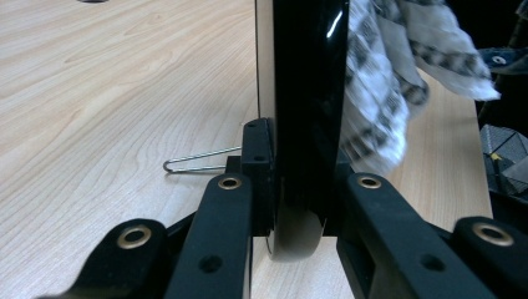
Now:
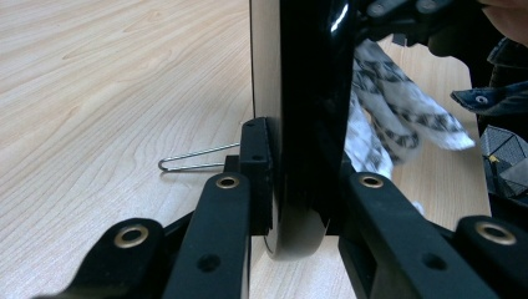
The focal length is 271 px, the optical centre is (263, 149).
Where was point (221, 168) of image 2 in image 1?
[222, 169]
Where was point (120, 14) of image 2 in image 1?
[121, 17]
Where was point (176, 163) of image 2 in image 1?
[179, 165]
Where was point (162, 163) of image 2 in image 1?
[167, 165]
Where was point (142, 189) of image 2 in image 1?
[145, 191]
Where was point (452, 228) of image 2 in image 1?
[450, 229]
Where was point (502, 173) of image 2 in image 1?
[504, 171]
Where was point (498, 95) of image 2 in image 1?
moved
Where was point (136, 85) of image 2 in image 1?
[137, 87]
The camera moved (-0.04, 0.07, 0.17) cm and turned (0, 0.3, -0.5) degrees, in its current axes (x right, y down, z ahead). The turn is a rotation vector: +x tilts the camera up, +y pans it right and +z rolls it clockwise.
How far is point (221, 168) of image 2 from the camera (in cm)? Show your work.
In image 1: (222, 169)
Lens distortion: small
With the camera's turn undone = (222, 169) rotated by (0, -0.3, 0.5) degrees = (220, 169)
Shift in x = 220 - 221 = -1 px, too small to triangulate
Depth by eye ≈ 21.3 cm
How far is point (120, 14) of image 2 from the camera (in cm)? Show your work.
In image 1: (121, 17)
Lens distortion: small
With the camera's turn undone = (121, 17) rotated by (0, -0.3, 0.5) degrees = (120, 15)
Shift in y = 15 - 14 = 1 px, too small to triangulate
Depth by eye ≈ 33.1 cm
